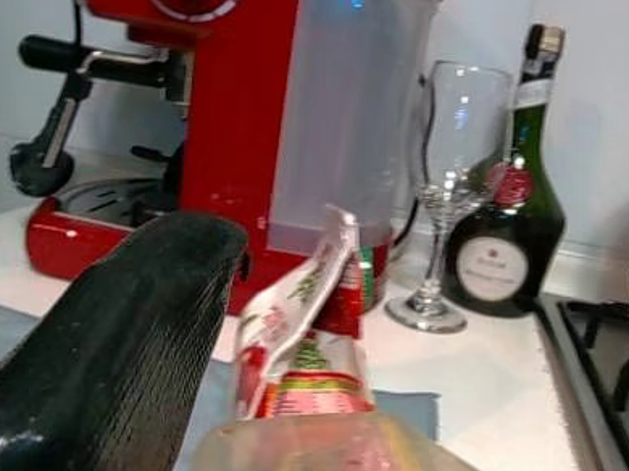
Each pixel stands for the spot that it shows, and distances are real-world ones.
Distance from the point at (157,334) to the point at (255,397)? about 0.210 m
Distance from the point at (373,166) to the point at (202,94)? about 0.126 m
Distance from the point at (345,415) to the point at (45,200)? about 0.374 m
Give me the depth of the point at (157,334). about 0.070 m
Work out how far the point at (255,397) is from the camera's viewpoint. about 0.273 m
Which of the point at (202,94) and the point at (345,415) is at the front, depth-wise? the point at (345,415)
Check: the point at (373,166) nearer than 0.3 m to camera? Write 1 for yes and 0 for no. 0
